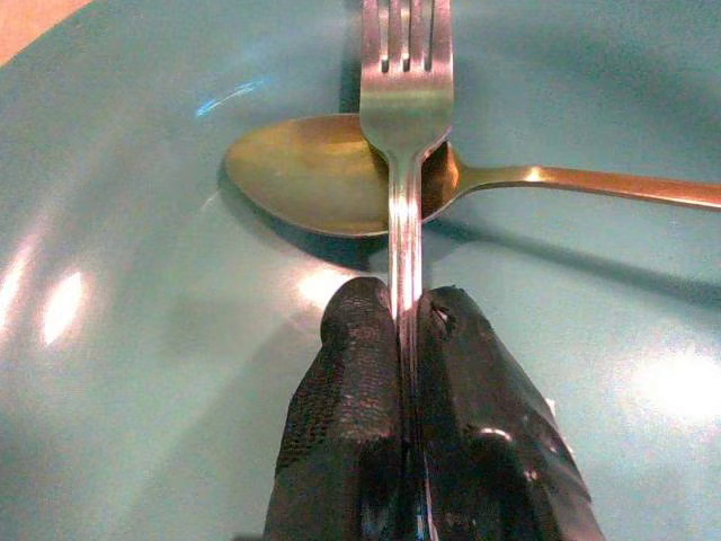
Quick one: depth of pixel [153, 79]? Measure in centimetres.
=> 11.6 centimetres.
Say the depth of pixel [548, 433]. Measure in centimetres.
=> 6.1 centimetres.
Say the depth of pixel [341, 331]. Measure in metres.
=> 0.075 metres.
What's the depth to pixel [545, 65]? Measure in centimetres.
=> 11.8 centimetres.
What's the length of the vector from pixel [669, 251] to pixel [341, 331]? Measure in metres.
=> 0.082 metres.
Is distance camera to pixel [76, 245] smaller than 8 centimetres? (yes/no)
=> No.
